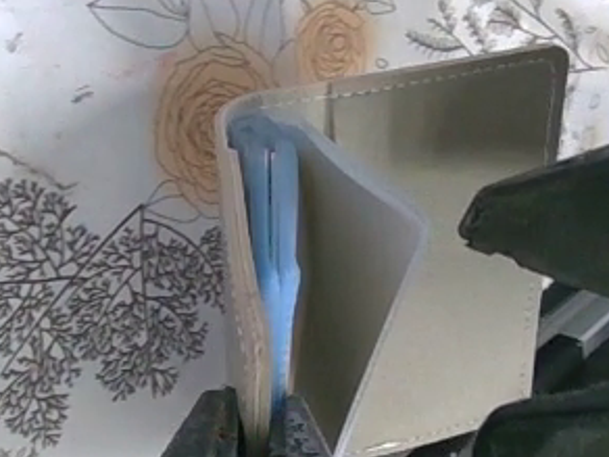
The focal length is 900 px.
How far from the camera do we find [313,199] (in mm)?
168

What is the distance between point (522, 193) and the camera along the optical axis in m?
0.188

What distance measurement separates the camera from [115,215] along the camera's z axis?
0.666 ft

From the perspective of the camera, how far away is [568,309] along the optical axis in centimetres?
34.9

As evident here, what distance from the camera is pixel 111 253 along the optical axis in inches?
8.03

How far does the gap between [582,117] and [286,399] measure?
0.236 metres

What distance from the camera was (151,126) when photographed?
0.207 meters

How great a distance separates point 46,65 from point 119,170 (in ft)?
0.093

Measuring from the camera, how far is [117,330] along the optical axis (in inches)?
8.18

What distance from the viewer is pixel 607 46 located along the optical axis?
341 millimetres

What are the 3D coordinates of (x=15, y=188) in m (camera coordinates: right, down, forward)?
(-0.060, -0.008, 0.186)

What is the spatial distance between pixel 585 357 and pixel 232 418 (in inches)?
10.18

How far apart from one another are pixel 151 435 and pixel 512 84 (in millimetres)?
119

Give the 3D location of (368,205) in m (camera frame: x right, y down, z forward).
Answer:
(0.011, -0.004, 0.161)

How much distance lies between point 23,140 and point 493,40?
0.164 m

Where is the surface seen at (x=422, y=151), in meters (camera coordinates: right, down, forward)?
(0.026, -0.017, 0.202)

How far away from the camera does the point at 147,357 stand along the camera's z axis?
0.215 meters

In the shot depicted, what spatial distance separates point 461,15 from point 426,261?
0.318 feet
